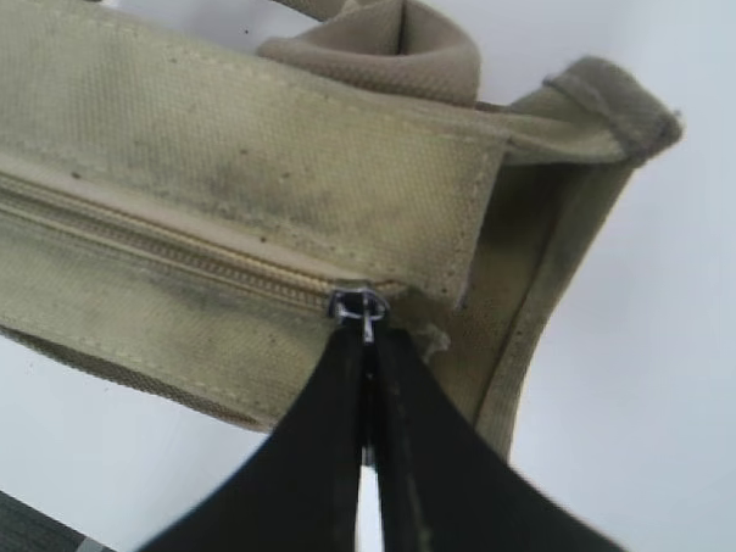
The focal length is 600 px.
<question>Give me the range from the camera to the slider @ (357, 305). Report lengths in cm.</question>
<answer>11.9 cm</answer>
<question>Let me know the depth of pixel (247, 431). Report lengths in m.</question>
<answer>0.332 m</answer>
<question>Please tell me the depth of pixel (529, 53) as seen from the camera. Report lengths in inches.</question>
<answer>11.1 in</answer>
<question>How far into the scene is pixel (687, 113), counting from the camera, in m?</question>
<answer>0.275 m</answer>
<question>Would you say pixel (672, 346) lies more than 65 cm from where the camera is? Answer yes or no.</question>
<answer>no</answer>
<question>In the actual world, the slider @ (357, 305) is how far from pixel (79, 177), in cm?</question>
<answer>6.6 cm</answer>
